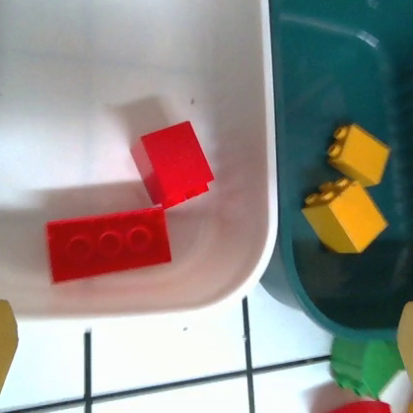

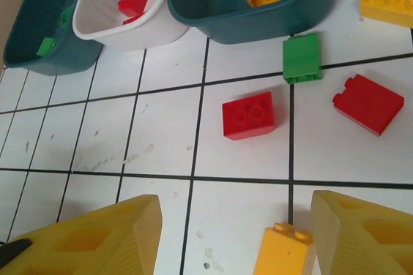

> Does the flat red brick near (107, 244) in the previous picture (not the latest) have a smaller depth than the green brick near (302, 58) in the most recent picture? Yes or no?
Yes.
